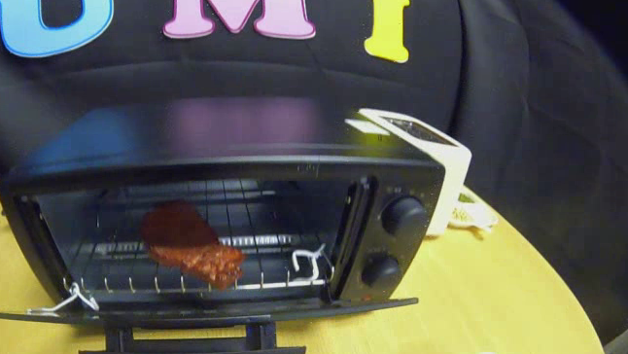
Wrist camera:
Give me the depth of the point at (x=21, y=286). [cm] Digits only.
22.7
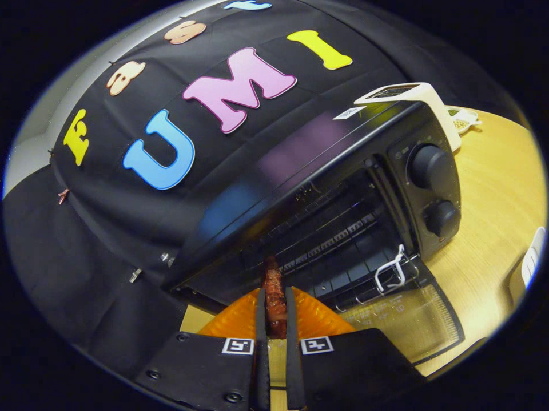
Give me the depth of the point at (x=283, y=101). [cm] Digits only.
56.9
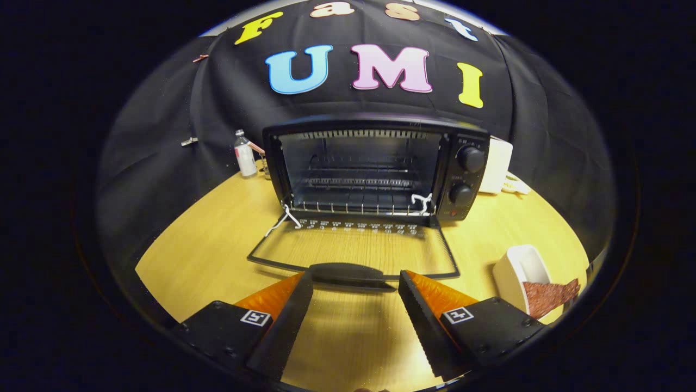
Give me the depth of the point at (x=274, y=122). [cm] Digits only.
68.6
